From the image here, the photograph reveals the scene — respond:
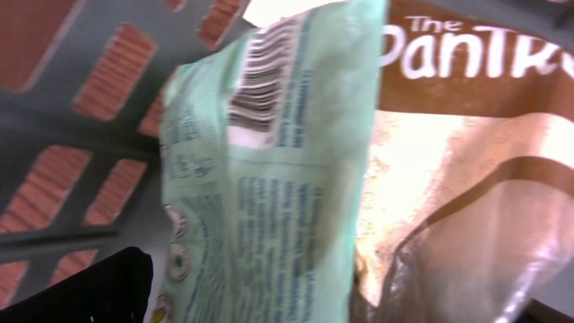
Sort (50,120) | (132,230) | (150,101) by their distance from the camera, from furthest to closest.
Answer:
(132,230), (150,101), (50,120)

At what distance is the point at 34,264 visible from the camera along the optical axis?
83mm

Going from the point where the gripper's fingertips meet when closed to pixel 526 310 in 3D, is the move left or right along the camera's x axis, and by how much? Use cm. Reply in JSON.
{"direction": "right", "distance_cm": 5.0}

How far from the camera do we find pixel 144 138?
0.306ft

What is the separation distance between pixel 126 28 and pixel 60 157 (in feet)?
0.12

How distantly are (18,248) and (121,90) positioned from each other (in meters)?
0.05

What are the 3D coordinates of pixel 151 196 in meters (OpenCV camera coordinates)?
(-0.052, 0.013, 0.111)

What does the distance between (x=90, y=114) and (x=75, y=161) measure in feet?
0.05

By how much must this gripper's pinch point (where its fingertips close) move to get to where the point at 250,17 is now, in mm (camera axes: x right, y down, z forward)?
(-12, -85, 7)

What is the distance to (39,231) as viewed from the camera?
0.08m

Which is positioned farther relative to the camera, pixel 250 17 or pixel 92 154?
pixel 250 17

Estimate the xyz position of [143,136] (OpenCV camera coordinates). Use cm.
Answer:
(-4.6, -0.8, 9.3)

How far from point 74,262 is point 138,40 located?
0.248 feet

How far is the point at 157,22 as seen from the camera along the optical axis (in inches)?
2.96

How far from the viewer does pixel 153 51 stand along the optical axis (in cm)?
7.9

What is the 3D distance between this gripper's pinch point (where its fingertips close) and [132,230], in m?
0.06

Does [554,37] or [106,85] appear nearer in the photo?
[106,85]

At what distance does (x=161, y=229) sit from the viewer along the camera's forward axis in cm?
11.9

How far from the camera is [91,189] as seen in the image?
0.09 metres

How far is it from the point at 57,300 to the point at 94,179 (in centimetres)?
3.5

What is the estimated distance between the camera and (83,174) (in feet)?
0.27

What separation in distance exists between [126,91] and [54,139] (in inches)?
0.81

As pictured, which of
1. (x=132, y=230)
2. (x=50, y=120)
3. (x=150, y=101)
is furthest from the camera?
(x=132, y=230)

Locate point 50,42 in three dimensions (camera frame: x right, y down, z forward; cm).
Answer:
(-4.7, -2.4, 5.8)

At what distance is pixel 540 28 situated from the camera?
0.10 m
